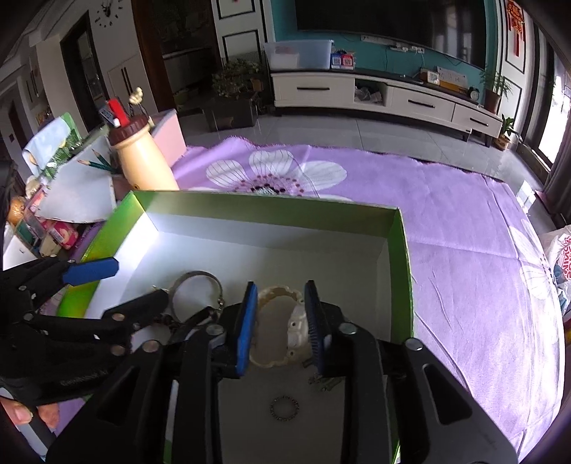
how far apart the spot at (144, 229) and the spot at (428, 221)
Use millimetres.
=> Approx. 358 millimetres.
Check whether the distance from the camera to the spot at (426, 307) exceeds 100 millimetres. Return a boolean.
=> True
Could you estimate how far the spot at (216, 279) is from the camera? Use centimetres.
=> Approx. 20.5 centimetres.
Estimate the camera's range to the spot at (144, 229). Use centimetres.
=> Approx. 23.8 centimetres.
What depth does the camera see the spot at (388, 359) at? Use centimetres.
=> Approx. 6.4 centimetres.
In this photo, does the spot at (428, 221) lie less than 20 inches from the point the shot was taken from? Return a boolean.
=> True
